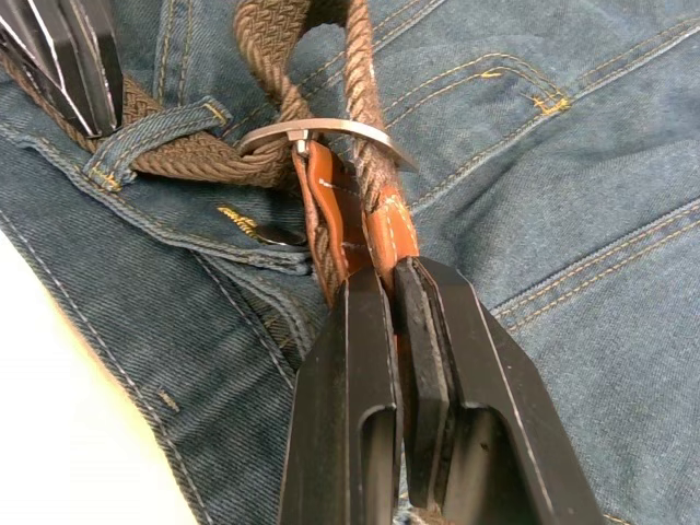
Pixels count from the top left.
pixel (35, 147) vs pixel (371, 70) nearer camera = pixel (371, 70)
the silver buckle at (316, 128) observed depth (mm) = 102
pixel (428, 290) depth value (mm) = 76
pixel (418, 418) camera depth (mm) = 60
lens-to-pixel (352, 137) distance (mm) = 102
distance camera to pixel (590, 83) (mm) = 198
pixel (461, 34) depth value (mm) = 195
